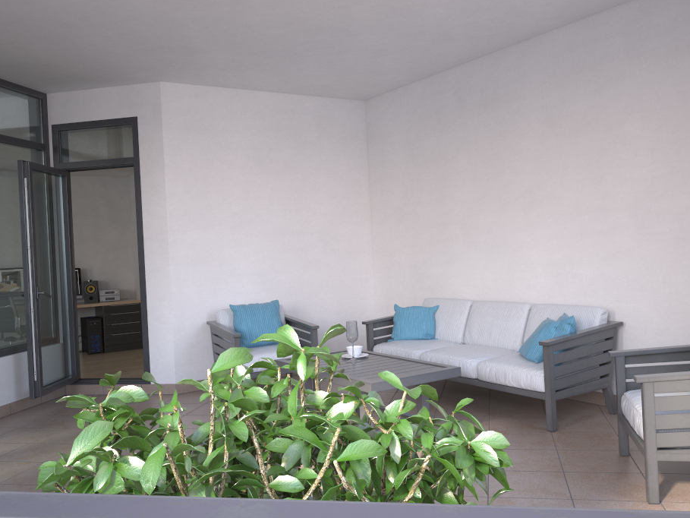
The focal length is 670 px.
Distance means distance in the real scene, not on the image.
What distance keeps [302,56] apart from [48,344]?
11.1 feet

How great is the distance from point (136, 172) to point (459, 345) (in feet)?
11.0

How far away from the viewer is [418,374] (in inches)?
163

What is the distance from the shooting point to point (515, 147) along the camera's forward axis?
18.5 feet

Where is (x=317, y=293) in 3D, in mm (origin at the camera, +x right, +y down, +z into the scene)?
(-287, 363, 7094)

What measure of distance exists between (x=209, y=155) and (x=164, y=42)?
5.02ft

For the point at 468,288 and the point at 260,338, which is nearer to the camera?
the point at 260,338

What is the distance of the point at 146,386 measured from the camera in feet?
20.8

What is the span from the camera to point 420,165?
670 centimetres

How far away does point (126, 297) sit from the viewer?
10.8m

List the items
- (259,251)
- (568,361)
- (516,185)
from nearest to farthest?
(568,361)
(516,185)
(259,251)

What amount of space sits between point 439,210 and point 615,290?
204 cm

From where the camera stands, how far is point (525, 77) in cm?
550

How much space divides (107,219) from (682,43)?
8.70 meters

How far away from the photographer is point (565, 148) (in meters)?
5.20

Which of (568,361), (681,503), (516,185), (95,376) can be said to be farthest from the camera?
(95,376)

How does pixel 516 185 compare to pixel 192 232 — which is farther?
pixel 192 232

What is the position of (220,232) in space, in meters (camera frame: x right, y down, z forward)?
(-1.20, -0.25, 6.52)

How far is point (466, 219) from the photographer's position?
6.18m

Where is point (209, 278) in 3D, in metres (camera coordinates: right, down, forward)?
(-1.30, 0.18, 6.45)

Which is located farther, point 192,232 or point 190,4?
point 192,232

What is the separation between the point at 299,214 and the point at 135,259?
4.71m

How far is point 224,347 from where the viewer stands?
5.98 m
